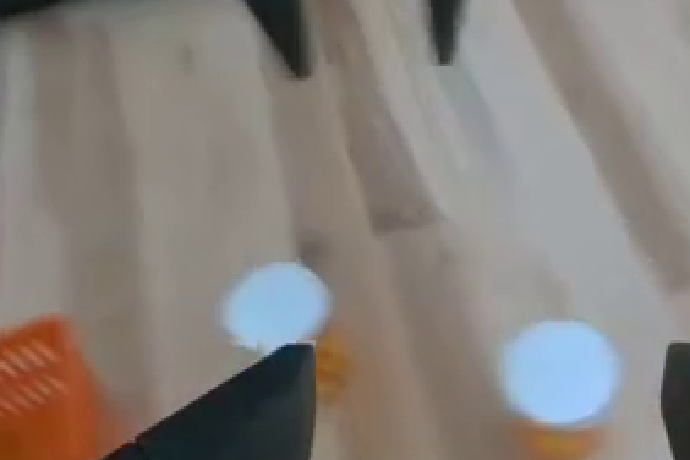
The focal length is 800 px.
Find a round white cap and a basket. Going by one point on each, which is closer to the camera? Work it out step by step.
Round white cap: at (280, 297), depth ≈ 35.1 cm
Basket: at (30, 436), depth ≈ 40.0 cm
Depths: 35.1 < 40.0
Closer: round white cap
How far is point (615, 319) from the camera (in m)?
0.395
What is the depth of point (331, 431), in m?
0.383
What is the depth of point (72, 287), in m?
0.452
